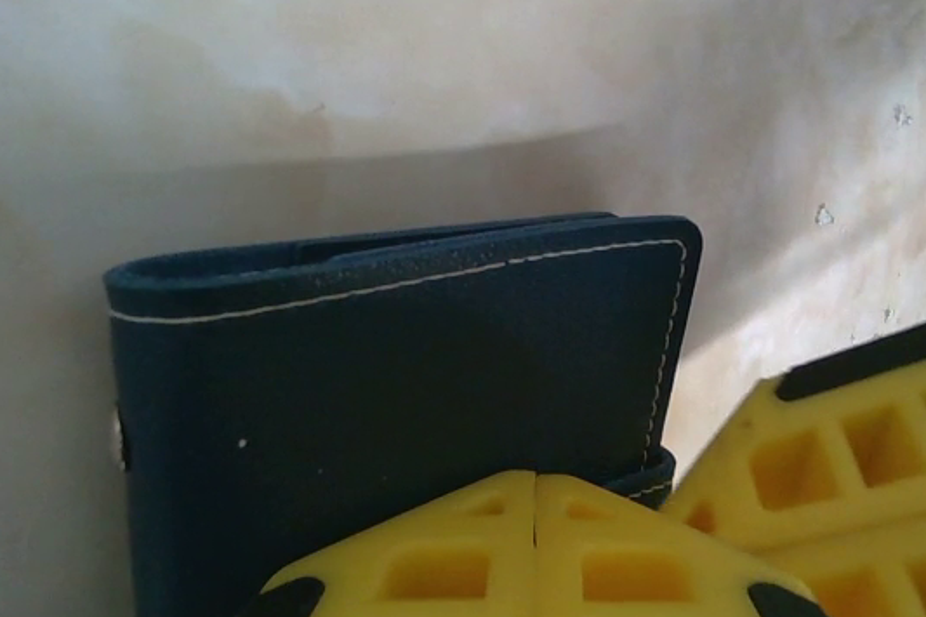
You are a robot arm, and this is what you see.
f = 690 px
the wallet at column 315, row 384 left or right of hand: Left.
